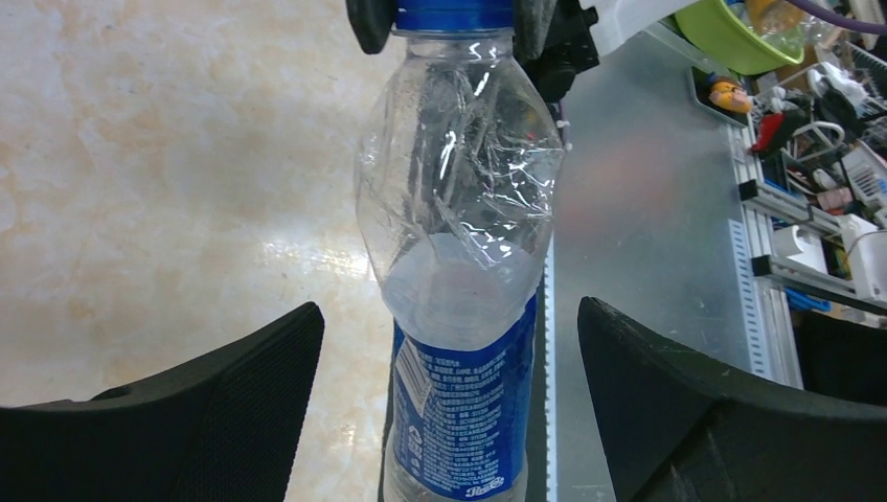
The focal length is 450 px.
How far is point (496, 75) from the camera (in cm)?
9.9
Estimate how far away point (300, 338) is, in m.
0.13
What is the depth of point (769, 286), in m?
0.68
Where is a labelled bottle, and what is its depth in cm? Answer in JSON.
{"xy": [460, 314], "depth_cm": 10.8}
